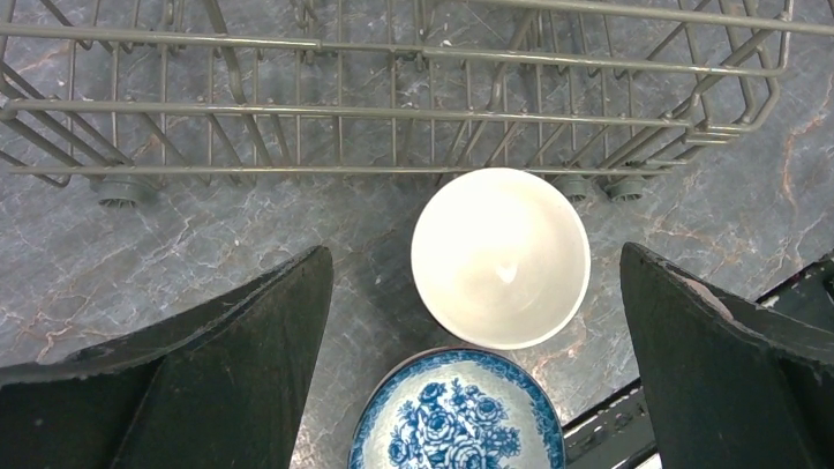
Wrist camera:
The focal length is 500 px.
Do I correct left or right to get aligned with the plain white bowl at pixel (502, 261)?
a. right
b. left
a
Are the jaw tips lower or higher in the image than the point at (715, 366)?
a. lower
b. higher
b
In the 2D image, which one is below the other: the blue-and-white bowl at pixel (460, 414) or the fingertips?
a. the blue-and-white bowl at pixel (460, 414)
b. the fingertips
a
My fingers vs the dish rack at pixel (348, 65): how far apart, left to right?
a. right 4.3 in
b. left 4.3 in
b
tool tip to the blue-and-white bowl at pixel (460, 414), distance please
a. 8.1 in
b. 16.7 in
a
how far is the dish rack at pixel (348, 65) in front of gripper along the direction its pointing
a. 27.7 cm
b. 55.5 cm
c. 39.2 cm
a
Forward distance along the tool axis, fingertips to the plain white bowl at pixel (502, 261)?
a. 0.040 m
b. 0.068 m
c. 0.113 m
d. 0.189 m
c
